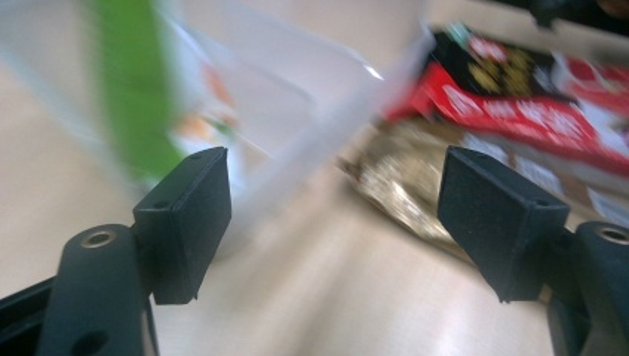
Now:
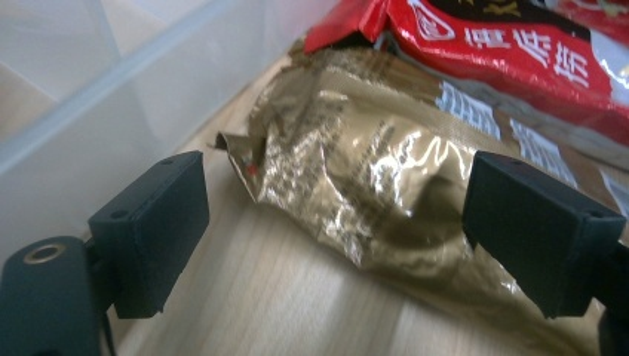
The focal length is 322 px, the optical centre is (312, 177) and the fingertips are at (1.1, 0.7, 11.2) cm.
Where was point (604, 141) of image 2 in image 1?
[601, 174]
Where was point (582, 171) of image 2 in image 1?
[572, 188]
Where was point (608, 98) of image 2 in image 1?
[598, 145]
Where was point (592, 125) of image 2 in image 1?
[586, 162]
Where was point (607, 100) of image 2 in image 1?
[597, 146]
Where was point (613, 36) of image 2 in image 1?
[611, 108]
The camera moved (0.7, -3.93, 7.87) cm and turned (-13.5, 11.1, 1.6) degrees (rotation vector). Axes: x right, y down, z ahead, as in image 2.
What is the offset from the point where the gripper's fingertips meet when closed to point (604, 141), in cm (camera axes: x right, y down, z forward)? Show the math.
In image 1: (601, 174)
Lens distortion: small
Corrected for the turn = (601, 174) rotated by (13.5, -11.1, -1.6) degrees = (509, 96)
Disparity in x = 509 - 604 = -95 px
Pixels from centre = 509 - 312 = 197 px
Depth = (focal length * move right - pixels from centre * move ahead) / disparity = (322 * 0.7 - 197 * 7.87) / (-95) = (225.4 - 1550.39) / (-95) = -1324.99 / (-95) = 13.9 cm
Right of the camera = (x - centre x) * depth / focal length = (604 - 312) * 13.9 / 322 = 12.6 cm
Down from the camera = (y - centre y) * depth / focal length = (141 - 177) * 13.9 / 322 = -1.6 cm
From the fingertips = (right, down, depth) - fingertips = (12.6, -1.6, 13.9) - (1.1, 0.7, 11.2) = (11.5, -2.3, 2.7) cm
Would closing now pinch that exact spot? no
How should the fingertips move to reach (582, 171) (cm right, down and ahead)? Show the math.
In image 1: (572, 188)
Lens distortion: small
Corrected for the turn = (572, 188) rotated by (13.5, -11.1, -1.6) degrees = (485, 109)
Disparity in x = 485 - 582 = -97 px
Pixels from centre = 485 - 312 = 173 px
Depth = (focal length * move right - pixels from centre * move ahead) / disparity = (322 * 0.7 - 173 * 7.87) / (-97) = (225.4 - 1361.51) / (-97) = -1136.11 / (-97) = 11.7 cm
Right of the camera = (x - centre x) * depth / focal length = (582 - 312) * 11.7 / 322 = 9.8 cm
Down from the camera = (y - centre y) * depth / focal length = (171 - 177) * 11.7 / 322 = -0.2 cm
From the fingertips = (right, down, depth) - fingertips = (9.8, -0.2, 11.7) - (1.1, 0.7, 11.2) = (8.7, -0.9, 0.5) cm
Would closing now pinch that exact spot? no
